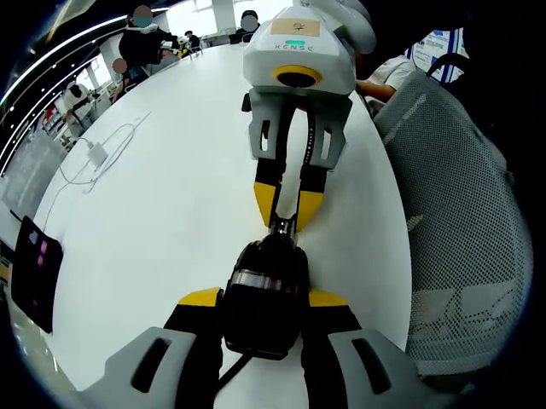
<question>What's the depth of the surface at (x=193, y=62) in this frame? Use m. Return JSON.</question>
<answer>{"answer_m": 0.789}</answer>
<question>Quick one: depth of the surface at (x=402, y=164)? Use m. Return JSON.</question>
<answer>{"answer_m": 0.227}</answer>
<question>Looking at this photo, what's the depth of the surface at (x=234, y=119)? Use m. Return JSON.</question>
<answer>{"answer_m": 0.315}</answer>
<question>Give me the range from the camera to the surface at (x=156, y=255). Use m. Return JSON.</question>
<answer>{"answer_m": 0.183}</answer>
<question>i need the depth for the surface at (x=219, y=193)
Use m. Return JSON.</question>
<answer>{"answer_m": 0.224}</answer>
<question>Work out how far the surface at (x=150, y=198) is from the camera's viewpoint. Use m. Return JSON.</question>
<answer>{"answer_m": 0.228}</answer>
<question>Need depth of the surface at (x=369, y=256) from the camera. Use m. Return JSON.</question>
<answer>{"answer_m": 0.171}</answer>
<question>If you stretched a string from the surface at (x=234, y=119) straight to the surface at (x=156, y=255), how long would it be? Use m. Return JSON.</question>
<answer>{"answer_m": 0.272}</answer>
